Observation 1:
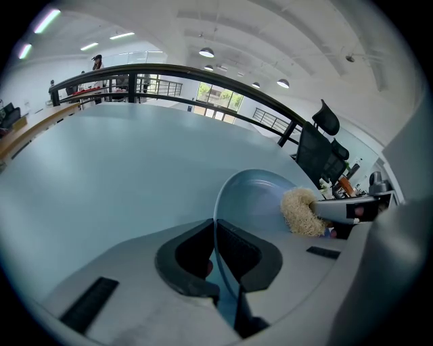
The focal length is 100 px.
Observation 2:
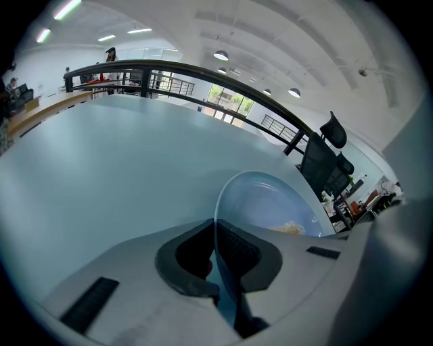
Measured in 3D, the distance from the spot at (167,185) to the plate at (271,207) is 182 millimeters.
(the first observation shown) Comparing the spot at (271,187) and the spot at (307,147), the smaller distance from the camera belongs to the spot at (271,187).
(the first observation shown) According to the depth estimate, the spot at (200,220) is 121 millimeters from the camera.
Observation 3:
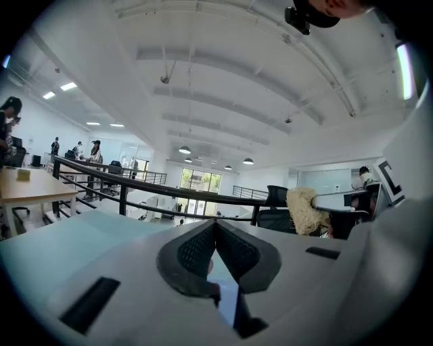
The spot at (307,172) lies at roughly 4017 millimeters from the camera.
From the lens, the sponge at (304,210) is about 151 millimeters away.
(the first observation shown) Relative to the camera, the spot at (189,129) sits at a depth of 322 millimeters.
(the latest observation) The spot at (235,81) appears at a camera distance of 2183 millimeters.
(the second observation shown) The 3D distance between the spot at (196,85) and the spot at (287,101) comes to 5304 millimeters.
